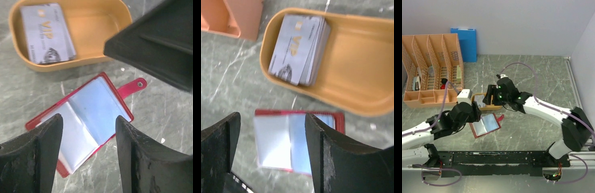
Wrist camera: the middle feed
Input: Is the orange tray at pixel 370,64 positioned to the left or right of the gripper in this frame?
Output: right
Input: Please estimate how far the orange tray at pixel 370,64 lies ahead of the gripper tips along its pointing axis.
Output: approximately 9.0 cm
